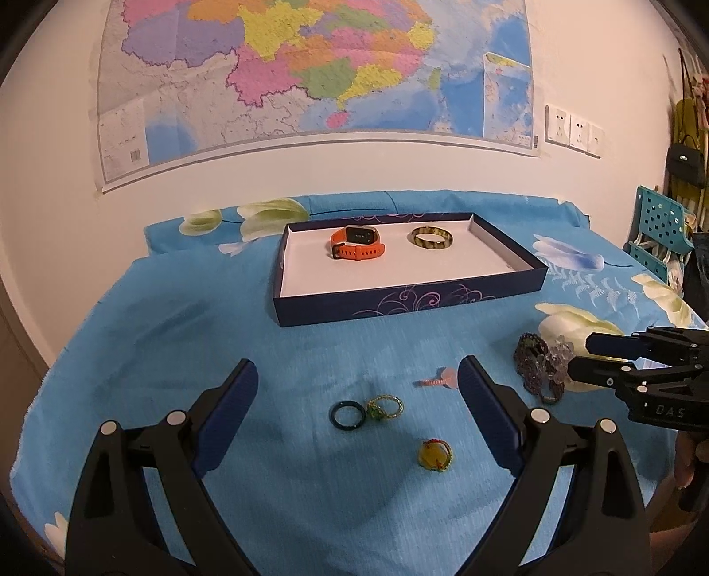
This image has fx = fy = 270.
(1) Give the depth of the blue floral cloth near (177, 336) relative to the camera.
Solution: About 8.6 in
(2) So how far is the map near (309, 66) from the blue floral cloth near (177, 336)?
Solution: About 16.9 in
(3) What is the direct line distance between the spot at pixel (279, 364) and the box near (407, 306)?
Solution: About 4.9 in
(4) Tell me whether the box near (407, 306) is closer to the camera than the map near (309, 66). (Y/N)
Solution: Y
